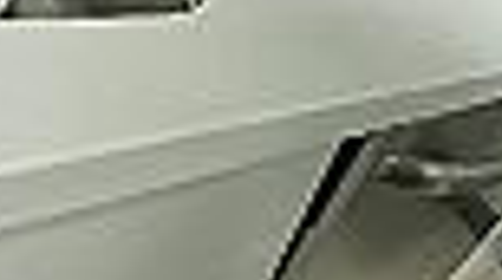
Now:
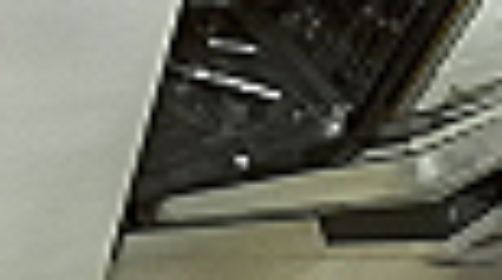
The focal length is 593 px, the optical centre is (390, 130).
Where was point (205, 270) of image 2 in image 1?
out of view
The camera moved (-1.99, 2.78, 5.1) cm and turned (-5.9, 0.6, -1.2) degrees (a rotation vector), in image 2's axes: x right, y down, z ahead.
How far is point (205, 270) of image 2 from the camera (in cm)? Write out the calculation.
Match in image 1: out of view, so can't triangulate
Estimated depth ~ 121.2 cm
